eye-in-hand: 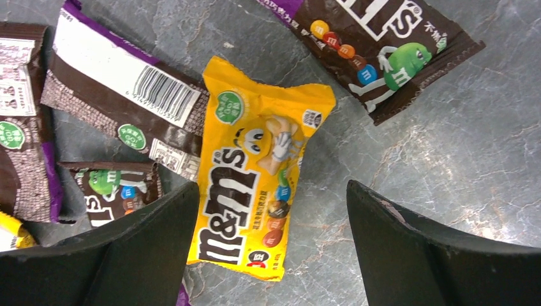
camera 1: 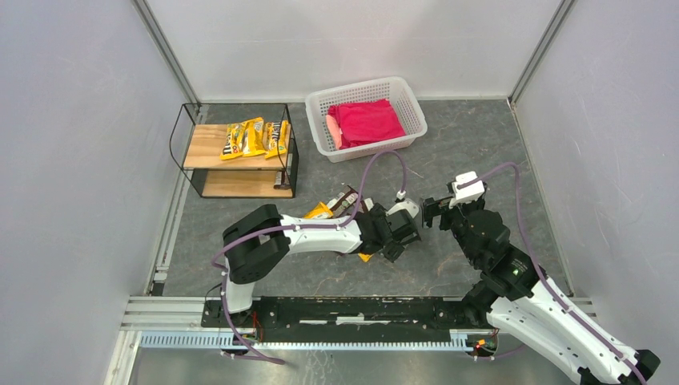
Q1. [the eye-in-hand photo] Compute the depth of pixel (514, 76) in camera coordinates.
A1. 13.5 cm.

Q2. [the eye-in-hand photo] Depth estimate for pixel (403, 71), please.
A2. 11.4 cm.

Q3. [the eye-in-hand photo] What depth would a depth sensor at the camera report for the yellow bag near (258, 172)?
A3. 13.2 cm.

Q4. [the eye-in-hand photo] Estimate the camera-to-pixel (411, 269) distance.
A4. 7.8 cm.

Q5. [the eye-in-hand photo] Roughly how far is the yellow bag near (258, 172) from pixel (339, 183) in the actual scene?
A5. 5.5 cm.

